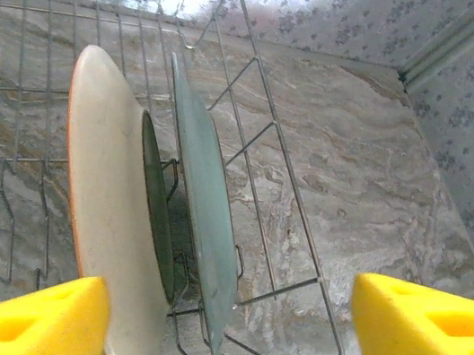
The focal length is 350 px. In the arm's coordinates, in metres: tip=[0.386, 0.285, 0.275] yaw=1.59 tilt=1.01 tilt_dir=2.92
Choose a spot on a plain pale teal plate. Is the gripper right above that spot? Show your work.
Plain pale teal plate: pixel (201, 159)
Spot straight below the gripper: (159, 327)
Error right in the image ≈ 0.007 m
Error up in the image ≈ 0.076 m
Image right, in the arm's axes = (cos(yaw), sin(yaw)) = (cos(1.59), sin(1.59)) = (-0.019, 1.000)
Image up, in the arm's axes = (-sin(yaw), cos(yaw)) = (-1.000, -0.019)
Move = error right * image right + error up * image up = 0.007 * (-0.019, 1.000) + 0.076 * (-1.000, -0.019) = (-0.076, 0.006) m
Goal = tip + move = (0.386, 0.285) + (-0.076, 0.006) = (0.310, 0.291) m
Distance to move = sqrt((-0.076)^2 + 0.006^2) = 0.076 m
Lined up (within 0.02 m)? 0.076 >= 0.02, so no
